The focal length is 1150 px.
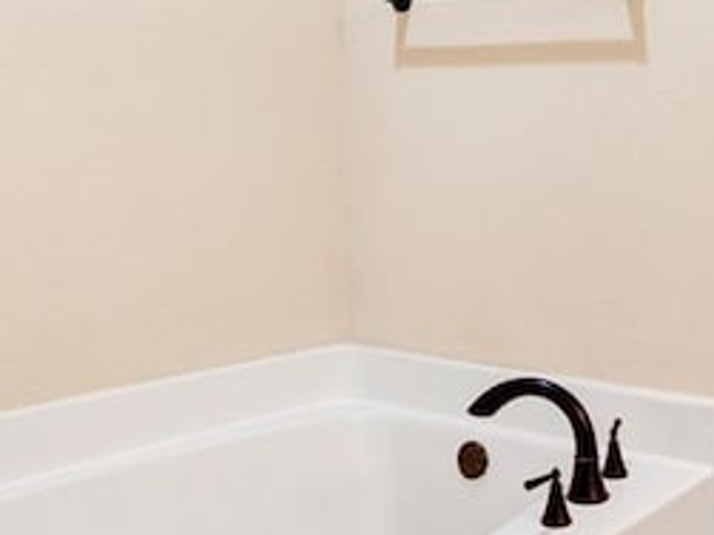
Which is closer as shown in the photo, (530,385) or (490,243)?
(530,385)

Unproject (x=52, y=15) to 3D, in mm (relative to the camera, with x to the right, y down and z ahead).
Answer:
(-564, -474, 2200)

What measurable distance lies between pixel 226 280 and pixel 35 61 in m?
0.63

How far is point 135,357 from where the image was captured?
94.2 inches

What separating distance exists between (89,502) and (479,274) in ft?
3.01

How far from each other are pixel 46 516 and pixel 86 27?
898 mm

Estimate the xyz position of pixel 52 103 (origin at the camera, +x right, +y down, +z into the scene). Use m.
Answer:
(-0.56, -0.31, 2.22)

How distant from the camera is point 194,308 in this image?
250 centimetres

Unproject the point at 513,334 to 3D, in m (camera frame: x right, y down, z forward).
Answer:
(0.34, 0.14, 2.51)

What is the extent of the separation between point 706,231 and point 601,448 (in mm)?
488

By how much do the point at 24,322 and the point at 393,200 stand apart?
2.87 feet

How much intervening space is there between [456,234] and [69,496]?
0.96 metres

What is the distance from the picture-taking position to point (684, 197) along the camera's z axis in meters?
2.21

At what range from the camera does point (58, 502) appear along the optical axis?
2167mm

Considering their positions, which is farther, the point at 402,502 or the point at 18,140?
the point at 402,502

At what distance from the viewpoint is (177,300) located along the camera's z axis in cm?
246

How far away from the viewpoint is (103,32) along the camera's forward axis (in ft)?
7.48

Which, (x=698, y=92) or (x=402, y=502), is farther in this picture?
(x=402, y=502)

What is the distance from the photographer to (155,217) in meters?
2.41

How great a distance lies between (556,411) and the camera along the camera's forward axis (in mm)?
2382

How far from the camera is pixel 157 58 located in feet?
7.79
